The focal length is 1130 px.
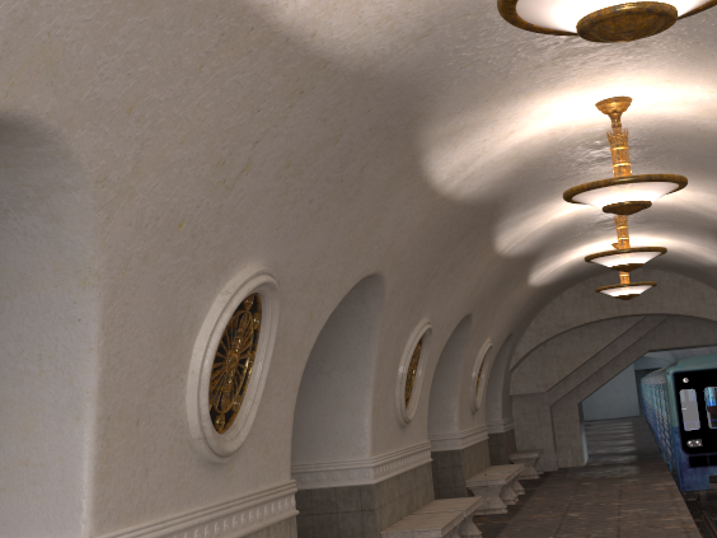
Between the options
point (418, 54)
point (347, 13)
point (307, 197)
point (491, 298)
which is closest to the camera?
point (347, 13)

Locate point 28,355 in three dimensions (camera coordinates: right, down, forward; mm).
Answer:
(-1554, 403, 5419)

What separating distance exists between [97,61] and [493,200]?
24.7ft

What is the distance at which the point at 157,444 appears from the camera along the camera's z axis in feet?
20.2

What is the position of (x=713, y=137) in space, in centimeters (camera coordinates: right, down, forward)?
(331, -122, 1034)

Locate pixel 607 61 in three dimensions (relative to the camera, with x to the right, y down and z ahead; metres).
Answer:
(1.80, -1.50, 8.02)

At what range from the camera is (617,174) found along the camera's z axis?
907cm

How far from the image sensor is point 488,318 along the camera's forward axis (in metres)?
17.6

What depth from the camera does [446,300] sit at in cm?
1355

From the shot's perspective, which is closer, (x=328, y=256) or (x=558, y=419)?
(x=328, y=256)

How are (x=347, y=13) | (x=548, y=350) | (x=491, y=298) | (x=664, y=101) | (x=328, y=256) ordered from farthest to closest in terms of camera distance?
(x=548, y=350)
(x=491, y=298)
(x=664, y=101)
(x=328, y=256)
(x=347, y=13)

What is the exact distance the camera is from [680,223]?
1599 cm

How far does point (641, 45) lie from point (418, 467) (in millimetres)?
7169

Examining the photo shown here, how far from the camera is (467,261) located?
13080 millimetres

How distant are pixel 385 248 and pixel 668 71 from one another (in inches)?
110

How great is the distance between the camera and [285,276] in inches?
300

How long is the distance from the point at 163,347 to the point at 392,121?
2273 mm

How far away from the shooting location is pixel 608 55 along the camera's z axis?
7.86 m

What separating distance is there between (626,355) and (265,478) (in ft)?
61.0

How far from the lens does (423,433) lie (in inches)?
556

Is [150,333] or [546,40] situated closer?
[150,333]

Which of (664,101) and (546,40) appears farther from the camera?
(664,101)

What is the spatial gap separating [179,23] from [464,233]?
7529mm
